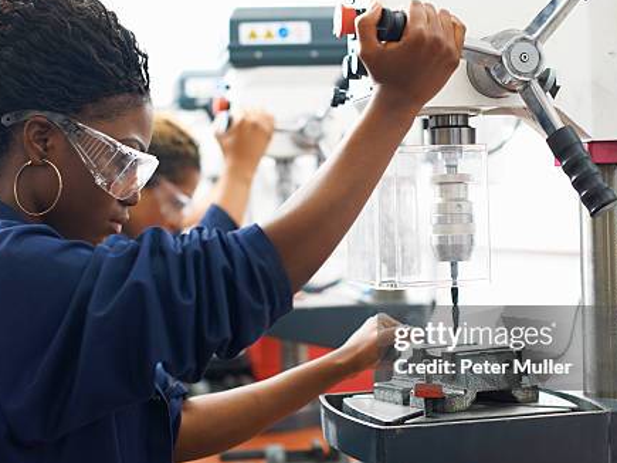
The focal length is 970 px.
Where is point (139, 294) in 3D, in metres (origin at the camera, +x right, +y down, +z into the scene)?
(-0.14, 0.05, 0.81)

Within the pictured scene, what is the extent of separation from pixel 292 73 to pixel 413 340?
1.07 m

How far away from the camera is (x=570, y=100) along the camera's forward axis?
3.22ft

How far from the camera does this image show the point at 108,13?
41.1 inches

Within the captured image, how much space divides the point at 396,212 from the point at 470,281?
17cm

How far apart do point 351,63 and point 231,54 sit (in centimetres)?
104

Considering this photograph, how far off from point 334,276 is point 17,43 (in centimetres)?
159

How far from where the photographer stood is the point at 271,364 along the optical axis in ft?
7.80

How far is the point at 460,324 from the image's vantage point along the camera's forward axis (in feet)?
3.43

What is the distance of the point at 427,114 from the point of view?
999mm

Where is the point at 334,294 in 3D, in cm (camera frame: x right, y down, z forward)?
(6, 15, 222)

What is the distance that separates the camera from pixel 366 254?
49.5 inches

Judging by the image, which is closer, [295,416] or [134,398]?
[134,398]

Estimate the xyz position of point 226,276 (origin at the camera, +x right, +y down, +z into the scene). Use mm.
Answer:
(-71, 38, 829)

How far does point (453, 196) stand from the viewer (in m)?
0.97

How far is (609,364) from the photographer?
1.01m

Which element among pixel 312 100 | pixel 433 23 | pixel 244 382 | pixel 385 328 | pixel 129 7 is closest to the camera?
pixel 433 23

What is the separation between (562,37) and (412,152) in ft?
0.74

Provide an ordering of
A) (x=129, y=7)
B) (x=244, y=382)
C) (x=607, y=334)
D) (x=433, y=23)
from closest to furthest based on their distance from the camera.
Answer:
1. (x=433, y=23)
2. (x=607, y=334)
3. (x=244, y=382)
4. (x=129, y=7)

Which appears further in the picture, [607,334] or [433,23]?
[607,334]

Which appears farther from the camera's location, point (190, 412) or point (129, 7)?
point (129, 7)

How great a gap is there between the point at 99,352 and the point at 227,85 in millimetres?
1285

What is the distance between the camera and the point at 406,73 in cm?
84
